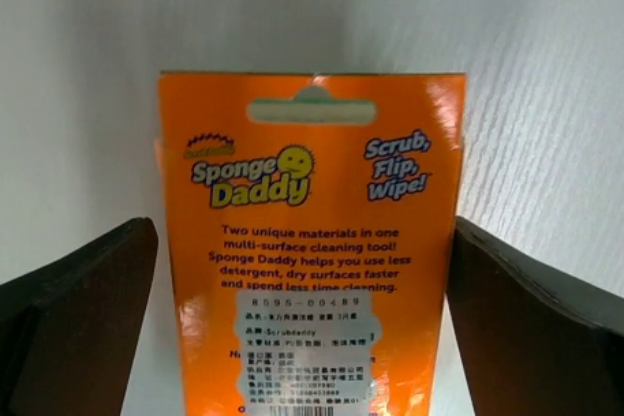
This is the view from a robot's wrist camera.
### How far do the fingertips need to slide left or right to match up with the Sponge Daddy pack at pixel (312, 292)? Report lengths in millimeters.
Right 4 millimetres

